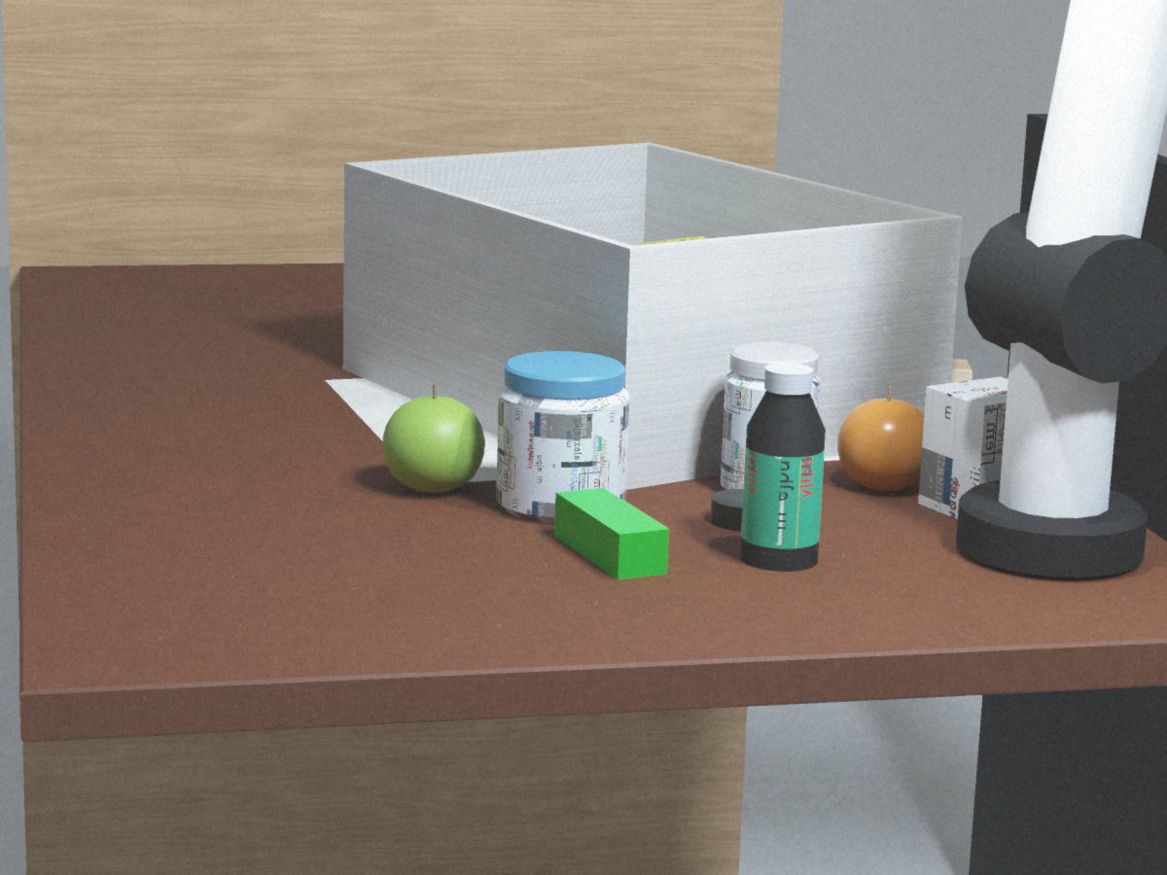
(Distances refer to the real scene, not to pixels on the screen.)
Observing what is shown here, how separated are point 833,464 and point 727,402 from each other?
0.14 m

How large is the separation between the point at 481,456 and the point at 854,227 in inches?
12.76

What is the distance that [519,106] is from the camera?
248.9 cm

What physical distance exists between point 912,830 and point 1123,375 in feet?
5.14

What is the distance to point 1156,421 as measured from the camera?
7.678 ft

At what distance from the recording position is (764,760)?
3.23 meters

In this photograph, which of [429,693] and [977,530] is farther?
[977,530]

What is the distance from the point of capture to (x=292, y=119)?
8.022 ft

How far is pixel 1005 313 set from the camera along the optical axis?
1.58 metres

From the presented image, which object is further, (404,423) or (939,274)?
(939,274)

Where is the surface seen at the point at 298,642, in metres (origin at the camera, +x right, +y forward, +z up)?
(-0.162, 1.423, -0.116)

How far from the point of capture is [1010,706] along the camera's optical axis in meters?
2.71

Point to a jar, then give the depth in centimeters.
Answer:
[560,430], 163.8 centimeters

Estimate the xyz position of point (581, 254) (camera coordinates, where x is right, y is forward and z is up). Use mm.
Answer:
(-2, 1747, 127)

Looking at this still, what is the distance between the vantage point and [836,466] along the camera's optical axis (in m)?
1.82

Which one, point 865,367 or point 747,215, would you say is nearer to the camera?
point 865,367

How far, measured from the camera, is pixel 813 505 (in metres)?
1.57

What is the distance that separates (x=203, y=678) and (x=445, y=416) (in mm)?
377
